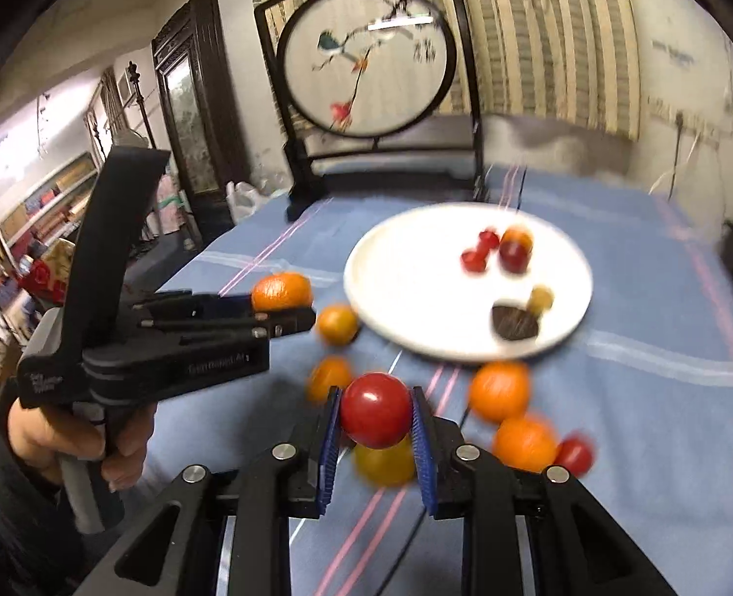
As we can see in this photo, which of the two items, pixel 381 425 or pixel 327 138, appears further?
pixel 327 138

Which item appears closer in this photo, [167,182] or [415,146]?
[415,146]

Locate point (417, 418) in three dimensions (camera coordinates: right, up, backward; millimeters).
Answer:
(18, -42, -98)

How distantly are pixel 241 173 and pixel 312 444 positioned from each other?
1.720 metres

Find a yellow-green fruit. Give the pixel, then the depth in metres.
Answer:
(384, 463), 0.158 metres

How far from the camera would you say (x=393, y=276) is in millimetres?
334

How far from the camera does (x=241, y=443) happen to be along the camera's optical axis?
0.212 m

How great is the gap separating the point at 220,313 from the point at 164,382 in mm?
103

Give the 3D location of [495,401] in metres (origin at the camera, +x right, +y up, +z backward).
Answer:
(0.082, -0.065, -0.173)

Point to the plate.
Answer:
(409, 299)

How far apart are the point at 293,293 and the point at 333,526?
155mm

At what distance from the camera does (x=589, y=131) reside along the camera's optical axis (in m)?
0.703

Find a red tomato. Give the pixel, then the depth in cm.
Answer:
(376, 409), 10.1 cm

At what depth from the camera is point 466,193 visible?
0.443m

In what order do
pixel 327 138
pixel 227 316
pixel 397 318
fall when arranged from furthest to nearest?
pixel 327 138, pixel 397 318, pixel 227 316

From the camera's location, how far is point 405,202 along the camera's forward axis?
1.662ft

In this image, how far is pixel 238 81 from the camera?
3.971 feet

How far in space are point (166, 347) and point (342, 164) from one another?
78.0 cm

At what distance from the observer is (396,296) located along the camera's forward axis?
0.308m

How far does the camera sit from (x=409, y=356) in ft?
0.828

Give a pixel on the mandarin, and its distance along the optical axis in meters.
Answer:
(281, 292), 0.188 meters
